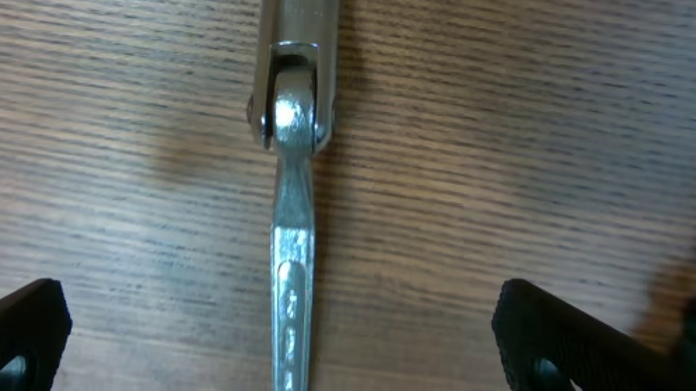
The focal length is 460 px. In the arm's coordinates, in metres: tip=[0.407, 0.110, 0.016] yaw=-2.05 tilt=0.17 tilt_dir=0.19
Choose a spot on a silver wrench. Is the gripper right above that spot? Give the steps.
Silver wrench: pixel (291, 101)
Spot straight below the gripper: (287, 270)
Offset right in the picture ≈ 0.002 m
Offset up in the picture ≈ 0.043 m
Picture right, in the arm's axes = (cos(yaw), sin(yaw)) = (cos(-2.05), sin(-2.05)) = (-0.461, -0.887)
Picture up, in the arm's axes = (-sin(yaw), cos(yaw)) = (0.887, -0.461)
Move = offset right * picture right + offset up * picture up = 0.002 * (-0.461, -0.887) + 0.043 * (0.887, -0.461) = (0.037, -0.022) m
Goal = tip + move = (0.407, 0.110) + (0.037, -0.022) = (0.444, 0.088) m
Length of the move = sqrt(0.037^2 + (-0.022)^2) = 0.043 m
Lined up (within 0.02 m)? 0.043 >= 0.02, so no
